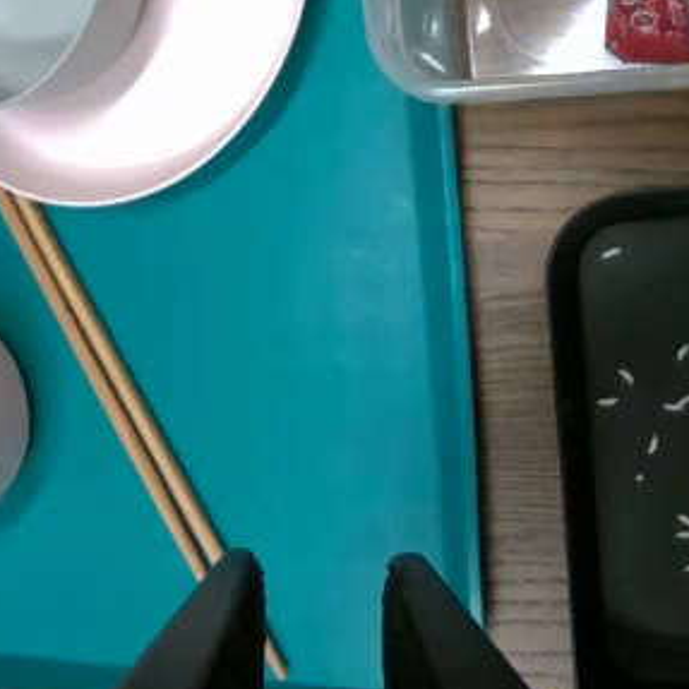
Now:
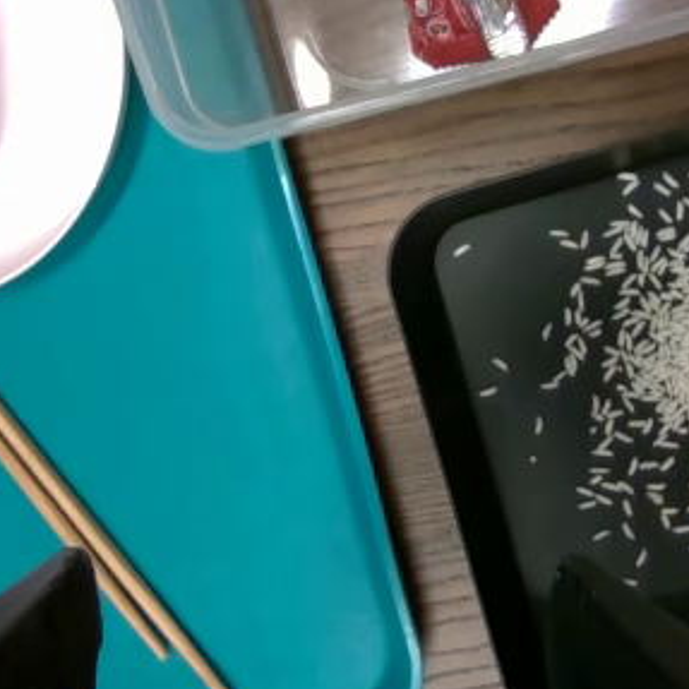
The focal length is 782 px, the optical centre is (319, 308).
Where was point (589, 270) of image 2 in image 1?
out of view
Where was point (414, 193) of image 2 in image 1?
[571, 186]
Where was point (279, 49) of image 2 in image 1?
[464, 12]
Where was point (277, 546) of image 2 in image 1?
[353, 514]
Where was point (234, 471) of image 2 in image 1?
[324, 432]
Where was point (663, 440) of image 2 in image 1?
out of view
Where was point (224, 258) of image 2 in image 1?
[360, 215]
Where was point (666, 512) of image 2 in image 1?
out of view
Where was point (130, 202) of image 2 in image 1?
[273, 142]
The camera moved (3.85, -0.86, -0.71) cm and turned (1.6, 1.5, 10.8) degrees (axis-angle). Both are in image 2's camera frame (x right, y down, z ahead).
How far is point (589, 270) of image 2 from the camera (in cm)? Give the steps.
Match in image 1: out of view, so can't triangulate
Depth ≈ 26.8 cm
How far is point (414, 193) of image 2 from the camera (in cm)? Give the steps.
Match in image 1: (571, 186)
Lens distortion: small
Corrected for the turn = (571, 186) rotated by (-1.6, -1.5, -10.8) degrees = (523, 166)
Disparity in x = 523 − 414 = 109 px
Pixels from centre = 523 − 319 = 204 px
Depth = (focal length × move right − pixels from centre × move ahead) ÷ disparity = (782 × 3.85 − 204 × (-0.71)) ÷ 109 = (3010.7 − (-144.84)) ÷ 109 = 3155.54 ÷ 109 = 28.9 cm
